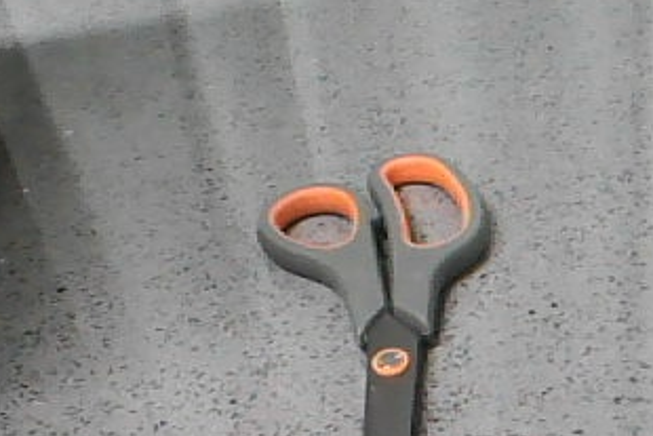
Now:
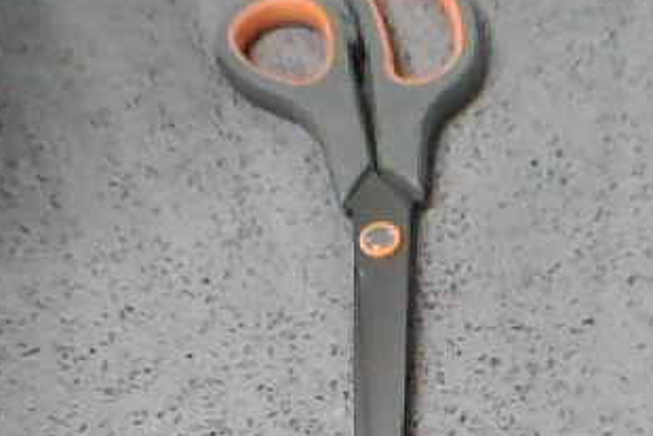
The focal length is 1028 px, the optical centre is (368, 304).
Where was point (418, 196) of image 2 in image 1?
[426, 332]
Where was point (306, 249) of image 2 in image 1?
[325, 377]
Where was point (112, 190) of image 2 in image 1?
[157, 334]
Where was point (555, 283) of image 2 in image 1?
[547, 402]
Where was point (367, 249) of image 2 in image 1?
[379, 369]
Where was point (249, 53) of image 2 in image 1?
[286, 231]
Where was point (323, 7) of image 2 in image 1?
[351, 195]
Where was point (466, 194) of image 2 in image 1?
[470, 335]
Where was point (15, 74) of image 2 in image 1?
[84, 251]
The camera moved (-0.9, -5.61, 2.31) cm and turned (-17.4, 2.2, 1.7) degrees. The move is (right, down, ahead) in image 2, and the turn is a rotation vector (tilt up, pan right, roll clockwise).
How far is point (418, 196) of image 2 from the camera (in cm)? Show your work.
Same point in image 1: (426, 332)
Lens distortion: small
Without the rotation = (426, 332) rotated by (17.4, -2.2, -1.7) degrees = (384, 11)
Parallax in y = 11 - 196 = -185 px
Pixels from centre = 11 - 304 = -293 px
Depth = (focal length * move down - pixels from centre * move ahead) / parallax = (1028 * (-5.61) - (-293) * 2.31) / (-185) = (-5767.08 - (-676.83)) / (-185) = -5090.25 / (-185) = 27.5 cm
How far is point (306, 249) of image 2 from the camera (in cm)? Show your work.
Same point in image 1: (325, 377)
Lens distortion: small
Without the rotation = (325, 377) rotated by (17.4, -2.2, -1.7) degrees = (281, 62)
Parallax in y = 62 - 249 = -187 px
Pixels from centre = 62 - 304 = -242 px
Depth = (focal length * move down - pixels from centre * move ahead) / parallax = (1028 * (-5.61) - (-242) * 2.31) / (-187) = (-5767.08 - (-559.02)) / (-187) = -5208.06 / (-187) = 27.9 cm
